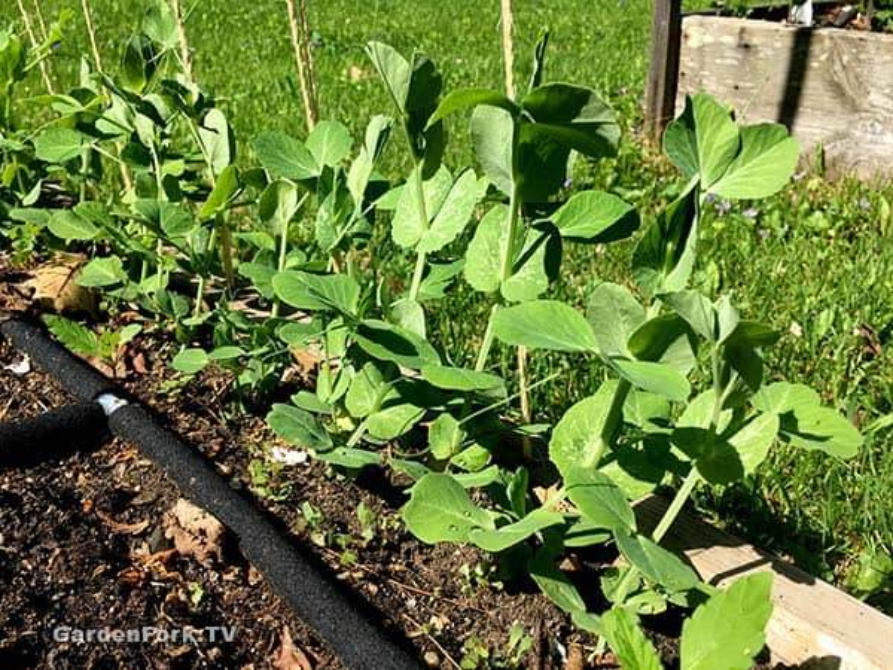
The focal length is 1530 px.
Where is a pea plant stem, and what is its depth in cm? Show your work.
Pixel: (423, 227)
Edges: (408, 136), (415, 300)
Apparent span = sqrt((415 - 408)^2 + (300 - 136)^2) = 164 px
True span: about 8.1 cm
Depth = focal length * true span / apparent span = 1530 * 8.1 / 164 = 75.6 cm
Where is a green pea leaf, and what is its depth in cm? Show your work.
Pixel: (669, 247)
Edges: (649, 294), (694, 186)
Apparent span = sqrt((694 - 649)^2 + (294 - 186)^2) = 117 px
True span: about 5.0 cm
Depth = focal length * true span / apparent span = 1530 * 5.0 / 117 = 65.4 cm
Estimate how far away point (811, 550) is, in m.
0.866
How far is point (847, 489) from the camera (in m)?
0.898
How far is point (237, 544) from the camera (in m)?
0.775
